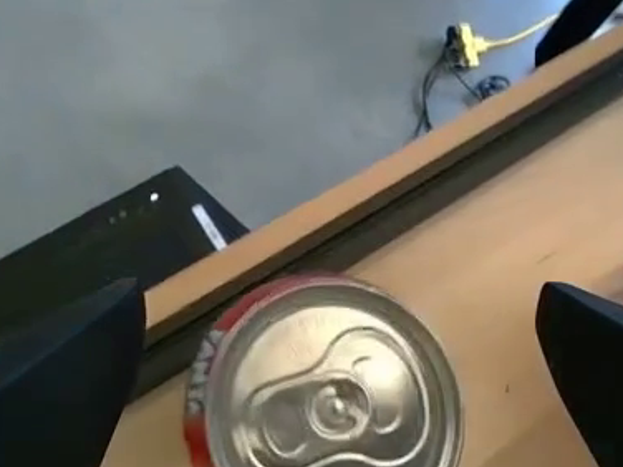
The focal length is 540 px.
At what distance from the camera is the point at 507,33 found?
135.5cm

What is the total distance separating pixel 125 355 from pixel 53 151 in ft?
3.74

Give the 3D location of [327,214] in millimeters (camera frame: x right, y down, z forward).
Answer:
(7, -9, 240)

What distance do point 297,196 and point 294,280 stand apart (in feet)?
3.32

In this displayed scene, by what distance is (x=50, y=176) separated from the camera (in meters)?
1.08

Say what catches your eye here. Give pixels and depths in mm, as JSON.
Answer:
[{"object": "red soda can", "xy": [323, 396], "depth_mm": 118}]

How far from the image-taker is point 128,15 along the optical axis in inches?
48.54

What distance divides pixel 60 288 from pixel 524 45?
122.5 centimetres

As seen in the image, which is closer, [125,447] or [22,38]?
[125,447]

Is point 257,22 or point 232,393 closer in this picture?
point 232,393

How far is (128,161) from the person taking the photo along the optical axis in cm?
111.1

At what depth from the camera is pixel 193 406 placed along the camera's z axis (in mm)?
118

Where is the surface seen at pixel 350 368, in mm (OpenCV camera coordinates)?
(8, 30, 121)

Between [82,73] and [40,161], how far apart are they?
9.11 inches

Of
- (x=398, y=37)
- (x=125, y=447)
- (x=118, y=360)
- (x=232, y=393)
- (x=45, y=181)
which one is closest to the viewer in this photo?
(x=118, y=360)

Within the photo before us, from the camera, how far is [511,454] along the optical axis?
0.781ft

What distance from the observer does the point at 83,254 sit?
1.976 ft

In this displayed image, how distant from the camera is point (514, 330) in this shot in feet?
0.84
